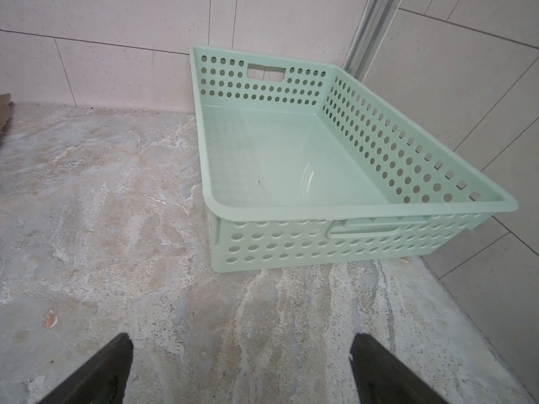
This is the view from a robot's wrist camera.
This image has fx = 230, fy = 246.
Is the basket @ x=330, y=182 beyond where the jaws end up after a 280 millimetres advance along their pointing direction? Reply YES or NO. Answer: NO
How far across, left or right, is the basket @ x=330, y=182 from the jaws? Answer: Right by 11.1 centimetres
